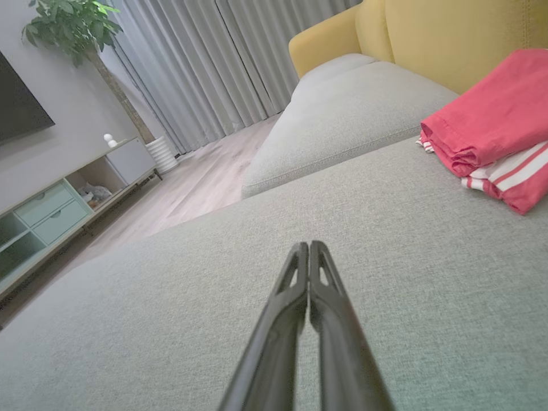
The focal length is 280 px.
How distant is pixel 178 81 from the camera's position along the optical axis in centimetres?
372.1

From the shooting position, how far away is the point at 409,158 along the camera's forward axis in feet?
1.057

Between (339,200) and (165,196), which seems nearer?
(339,200)

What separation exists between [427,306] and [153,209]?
7.609ft

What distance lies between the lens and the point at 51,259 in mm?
2344

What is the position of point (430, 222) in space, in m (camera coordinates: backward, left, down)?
(-0.212, -0.125, 0.013)

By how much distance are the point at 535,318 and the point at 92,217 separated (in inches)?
103.00

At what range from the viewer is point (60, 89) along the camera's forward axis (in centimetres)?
278.5

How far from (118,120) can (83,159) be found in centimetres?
75.6

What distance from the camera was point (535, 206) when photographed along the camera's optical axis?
0.179 meters

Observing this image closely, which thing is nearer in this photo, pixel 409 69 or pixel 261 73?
pixel 409 69

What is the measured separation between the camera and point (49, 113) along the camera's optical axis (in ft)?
8.558

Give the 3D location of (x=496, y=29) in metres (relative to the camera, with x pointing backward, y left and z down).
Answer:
(-0.467, -0.393, -0.314)

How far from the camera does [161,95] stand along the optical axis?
12.568 ft

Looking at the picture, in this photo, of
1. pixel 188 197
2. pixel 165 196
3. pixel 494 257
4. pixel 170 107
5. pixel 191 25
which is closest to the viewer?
pixel 494 257

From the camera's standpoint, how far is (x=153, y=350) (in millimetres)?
240

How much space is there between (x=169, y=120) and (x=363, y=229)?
13.638ft

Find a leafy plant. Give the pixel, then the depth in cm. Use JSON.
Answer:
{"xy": [72, 29], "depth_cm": 277.9}
